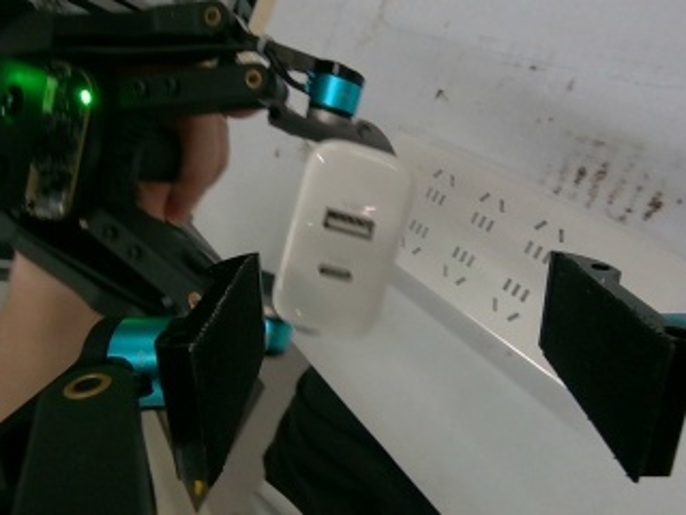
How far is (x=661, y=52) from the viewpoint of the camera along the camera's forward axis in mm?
258

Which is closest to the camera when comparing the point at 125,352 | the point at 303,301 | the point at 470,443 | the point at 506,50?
the point at 125,352

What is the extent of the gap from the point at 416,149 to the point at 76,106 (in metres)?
0.238

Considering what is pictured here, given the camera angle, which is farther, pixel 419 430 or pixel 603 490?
pixel 419 430

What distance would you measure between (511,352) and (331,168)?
0.215 m

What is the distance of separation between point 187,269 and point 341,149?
6.4 centimetres

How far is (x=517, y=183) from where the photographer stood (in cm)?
30.9

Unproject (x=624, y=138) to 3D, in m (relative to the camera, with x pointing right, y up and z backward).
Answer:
(0.164, 0.069, -0.265)

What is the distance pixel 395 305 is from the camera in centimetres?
36.6

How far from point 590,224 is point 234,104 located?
197 millimetres

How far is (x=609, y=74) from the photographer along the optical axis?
0.276m

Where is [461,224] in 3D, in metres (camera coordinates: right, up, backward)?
(0.078, 0.022, -0.302)

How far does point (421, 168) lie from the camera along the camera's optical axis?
0.332m

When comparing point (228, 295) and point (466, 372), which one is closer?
point (228, 295)

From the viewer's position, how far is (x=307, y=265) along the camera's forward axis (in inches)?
5.55

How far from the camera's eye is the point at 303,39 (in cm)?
50.3

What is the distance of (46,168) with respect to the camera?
0.149 meters
